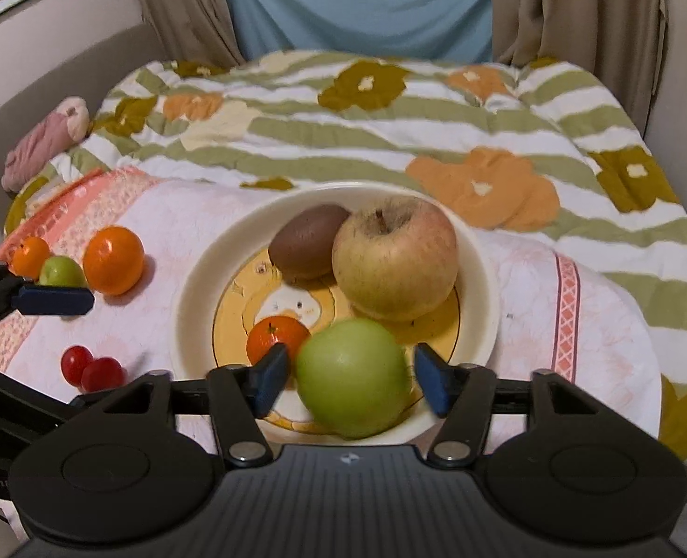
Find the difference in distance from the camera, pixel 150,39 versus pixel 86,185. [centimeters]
75.6
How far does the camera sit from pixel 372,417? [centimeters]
12.9
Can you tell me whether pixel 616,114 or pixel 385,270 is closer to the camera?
pixel 385,270
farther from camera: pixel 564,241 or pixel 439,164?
pixel 439,164
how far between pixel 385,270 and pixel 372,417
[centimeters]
7.4
